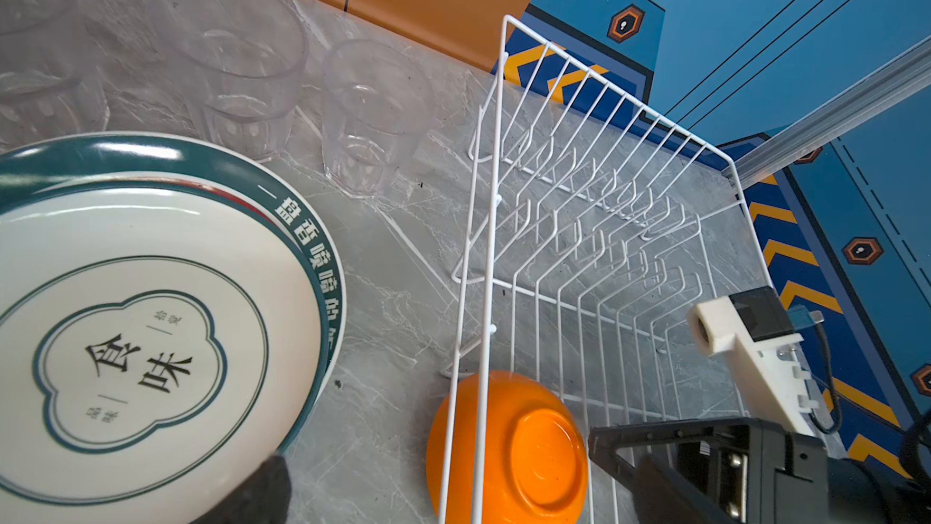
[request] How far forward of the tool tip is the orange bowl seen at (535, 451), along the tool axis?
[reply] Something like 3.1 inches.
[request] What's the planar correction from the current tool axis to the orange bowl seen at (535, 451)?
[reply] The gripper should go 1.7 inches to the right and 3.6 inches down.
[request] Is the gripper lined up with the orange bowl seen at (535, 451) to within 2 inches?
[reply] No.
